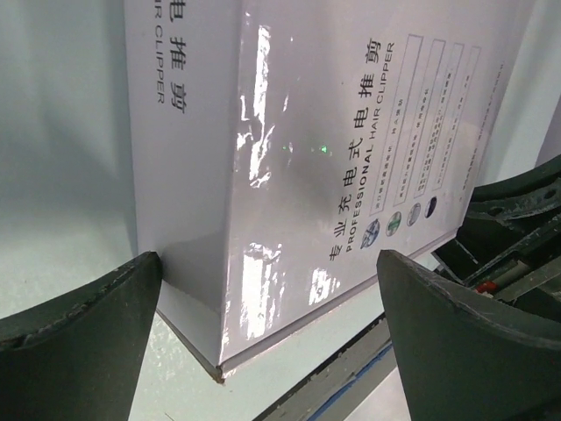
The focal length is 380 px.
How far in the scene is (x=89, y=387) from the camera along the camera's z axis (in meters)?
0.087

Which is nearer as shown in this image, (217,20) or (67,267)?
(217,20)

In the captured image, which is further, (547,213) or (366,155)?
(547,213)

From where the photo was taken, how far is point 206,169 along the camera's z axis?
4.25 inches

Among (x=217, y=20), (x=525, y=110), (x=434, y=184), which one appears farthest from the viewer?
(x=525, y=110)

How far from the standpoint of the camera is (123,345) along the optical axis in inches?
4.16

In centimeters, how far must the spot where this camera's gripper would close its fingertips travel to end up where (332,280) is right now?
3.3

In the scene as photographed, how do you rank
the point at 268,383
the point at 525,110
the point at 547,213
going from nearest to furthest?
the point at 547,213, the point at 268,383, the point at 525,110

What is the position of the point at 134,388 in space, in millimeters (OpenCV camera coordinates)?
(-45, 55, 115)

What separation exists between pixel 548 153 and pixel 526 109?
230 millimetres

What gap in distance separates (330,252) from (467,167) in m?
0.141

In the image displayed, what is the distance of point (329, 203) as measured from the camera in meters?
0.140

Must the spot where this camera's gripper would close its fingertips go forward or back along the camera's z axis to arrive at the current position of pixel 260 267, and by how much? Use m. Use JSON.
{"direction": "back", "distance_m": 0.023}

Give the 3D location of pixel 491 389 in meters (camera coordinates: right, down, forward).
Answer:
(0.041, 0.035, 0.072)

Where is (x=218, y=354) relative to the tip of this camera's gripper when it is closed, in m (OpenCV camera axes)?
(-0.018, 0.030, -0.020)

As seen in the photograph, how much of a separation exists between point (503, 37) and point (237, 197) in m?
0.196

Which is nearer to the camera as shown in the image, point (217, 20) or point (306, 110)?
point (217, 20)

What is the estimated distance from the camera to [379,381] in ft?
1.483

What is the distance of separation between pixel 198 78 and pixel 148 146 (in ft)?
0.136

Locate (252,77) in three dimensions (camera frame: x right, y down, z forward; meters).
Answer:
(-0.007, -0.033, 0.095)

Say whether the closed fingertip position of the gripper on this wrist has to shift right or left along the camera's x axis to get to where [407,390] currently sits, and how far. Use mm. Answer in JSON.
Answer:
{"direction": "right", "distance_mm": 44}

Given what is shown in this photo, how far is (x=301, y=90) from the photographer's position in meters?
0.109

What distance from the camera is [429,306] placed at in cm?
10.0

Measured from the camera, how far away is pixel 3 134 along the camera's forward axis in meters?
0.114

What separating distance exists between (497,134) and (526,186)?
9.08 inches

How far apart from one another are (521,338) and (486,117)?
0.689 ft

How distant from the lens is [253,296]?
128 millimetres
